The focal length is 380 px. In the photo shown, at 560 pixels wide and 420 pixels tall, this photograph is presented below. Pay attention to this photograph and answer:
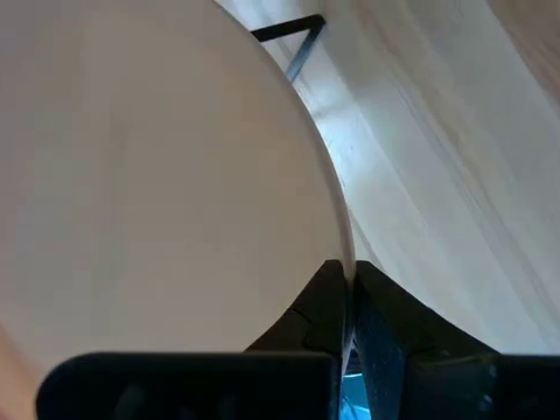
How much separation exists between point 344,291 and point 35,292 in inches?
5.37

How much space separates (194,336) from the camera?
13.9 cm

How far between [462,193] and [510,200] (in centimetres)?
3.7

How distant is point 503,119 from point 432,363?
225 millimetres

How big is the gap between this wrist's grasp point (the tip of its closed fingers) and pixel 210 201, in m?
0.052

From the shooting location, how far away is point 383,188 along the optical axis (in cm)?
34.5

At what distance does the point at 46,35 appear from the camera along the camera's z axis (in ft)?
0.424

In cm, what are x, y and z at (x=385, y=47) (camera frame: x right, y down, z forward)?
(8.1, -12.4, 28.1)

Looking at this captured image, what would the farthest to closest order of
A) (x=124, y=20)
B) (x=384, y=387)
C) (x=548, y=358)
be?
1. (x=124, y=20)
2. (x=384, y=387)
3. (x=548, y=358)

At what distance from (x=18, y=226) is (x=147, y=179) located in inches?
2.49

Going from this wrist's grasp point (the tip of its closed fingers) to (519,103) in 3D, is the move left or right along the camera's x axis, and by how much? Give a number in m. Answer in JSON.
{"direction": "right", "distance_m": 0.122}

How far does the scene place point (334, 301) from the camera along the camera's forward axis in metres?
0.077

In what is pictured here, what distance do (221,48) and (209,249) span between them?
0.063 metres

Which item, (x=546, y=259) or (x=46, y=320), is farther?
(x=546, y=259)

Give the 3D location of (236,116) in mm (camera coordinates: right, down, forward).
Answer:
(-13, -28, 114)

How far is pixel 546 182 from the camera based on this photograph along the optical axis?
0.708 feet

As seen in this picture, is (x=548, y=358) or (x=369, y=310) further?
(x=369, y=310)

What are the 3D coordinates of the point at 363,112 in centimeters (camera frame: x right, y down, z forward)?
(7.4, -8.6, 32.9)

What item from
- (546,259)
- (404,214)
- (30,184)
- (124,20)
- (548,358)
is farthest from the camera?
(404,214)

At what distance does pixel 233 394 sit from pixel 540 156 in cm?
24.6

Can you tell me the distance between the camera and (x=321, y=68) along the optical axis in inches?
13.96

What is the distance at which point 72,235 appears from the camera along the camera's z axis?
151mm

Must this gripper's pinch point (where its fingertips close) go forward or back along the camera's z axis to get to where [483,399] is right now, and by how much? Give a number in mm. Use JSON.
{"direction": "back", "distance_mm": 70}

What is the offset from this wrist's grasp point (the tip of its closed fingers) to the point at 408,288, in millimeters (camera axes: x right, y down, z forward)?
(109, 60, 262)

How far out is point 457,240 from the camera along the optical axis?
29.3cm

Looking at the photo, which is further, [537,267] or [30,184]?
[537,267]

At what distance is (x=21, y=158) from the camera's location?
14.8 centimetres
